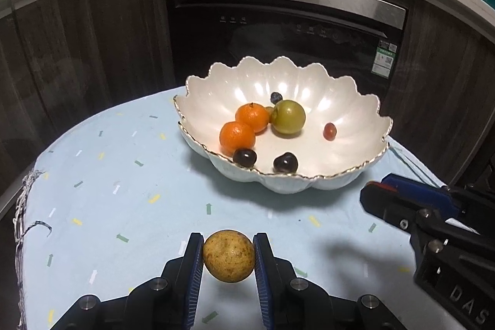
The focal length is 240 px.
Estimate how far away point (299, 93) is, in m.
0.37
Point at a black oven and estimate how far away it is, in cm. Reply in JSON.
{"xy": [293, 29], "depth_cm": 43.3}
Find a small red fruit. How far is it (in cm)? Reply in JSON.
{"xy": [329, 131], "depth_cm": 30.3}
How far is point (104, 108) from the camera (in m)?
0.52
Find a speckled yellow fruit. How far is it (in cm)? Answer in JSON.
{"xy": [228, 256], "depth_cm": 10.4}
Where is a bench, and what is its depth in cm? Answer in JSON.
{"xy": [123, 187], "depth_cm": 27.1}
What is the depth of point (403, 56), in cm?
34.2
